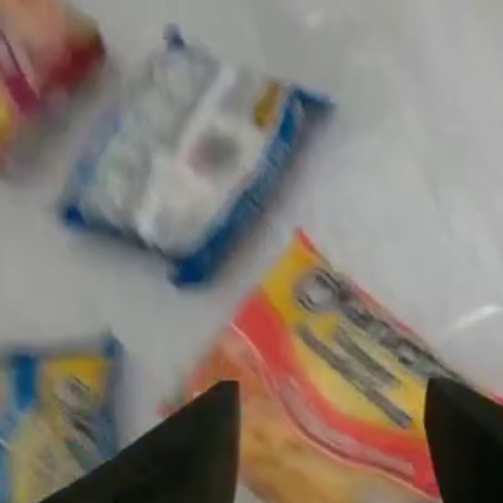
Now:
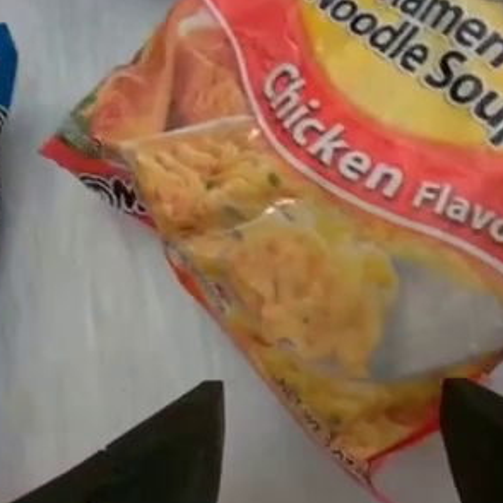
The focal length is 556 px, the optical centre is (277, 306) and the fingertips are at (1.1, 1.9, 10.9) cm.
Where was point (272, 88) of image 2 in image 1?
[285, 390]
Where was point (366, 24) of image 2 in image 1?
[329, 356]
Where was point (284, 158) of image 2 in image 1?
[295, 431]
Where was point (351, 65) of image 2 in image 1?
[323, 379]
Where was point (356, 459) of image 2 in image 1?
out of view
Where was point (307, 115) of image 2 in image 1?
[304, 407]
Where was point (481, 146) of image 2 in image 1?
[387, 427]
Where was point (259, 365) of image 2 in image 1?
out of view
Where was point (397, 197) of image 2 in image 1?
[352, 453]
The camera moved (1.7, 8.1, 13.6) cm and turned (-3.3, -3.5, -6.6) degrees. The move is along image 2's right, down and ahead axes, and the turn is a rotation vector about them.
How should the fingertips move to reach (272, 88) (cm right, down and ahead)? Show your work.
Same point in image 1: (285, 390)
Lens distortion: small
Corrected for the turn = (285, 390) rotated by (3.3, 3.5, 6.6) degrees = (311, 360)
Shift in y = 360 - 88 = 272 px
Pixels from centre = 360 - 306 = 54 px
Depth = (focal length · move down - pixels from centre · move ahead) / shift = (556 · 8.1 - 54 · 13.6) / 272 = (4503.6 - 734.4) / 272 = 3769.2 / 272 = 13.9 cm
Right of the camera = (x - centre x) · depth / focal length = (272 - 277) · 13.9 / 556 = -0.1 cm
Down from the camera = (y - centre y) · depth / focal length = (88 - 306) · 13.9 / 556 = -5.5 cm
From the fingertips = (right, down, depth) - fingertips = (-0.1, -5.5, 13.9) - (1.1, 1.9, 10.9) = (-1.2, -7.4, 3.0) cm
Between the fingers? no
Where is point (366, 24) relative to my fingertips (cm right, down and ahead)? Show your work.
Same point in image 1: (329, 356)
Lens distortion: small
Corrected for the turn = (329, 356) rotated by (3.3, 3.5, 6.6) degrees = (359, 332)
Shift in y = 332 - 24 = 308 px
Pixels from centre = 332 - 306 = 26 px
Depth = (focal length · move down - pixels from centre · move ahead) / shift = (556 · 8.1 - 26 · 13.6) / 308 = (4503.6 - 353.6) / 308 = 4150 / 308 = 13.5 cm
Right of the camera = (x - centre x) · depth / focal length = (366 - 277) · 13.5 / 556 = 2.2 cm
Down from the camera = (y - centre y) · depth / focal length = (24 - 306) · 13.5 / 556 = -6.8 cm
From the fingertips = (right, down, depth) - fingertips = (2.2, -6.8, 13.5) - (1.1, 1.9, 10.9) = (1.1, -8.7, 2.6) cm
Between the fingers? no
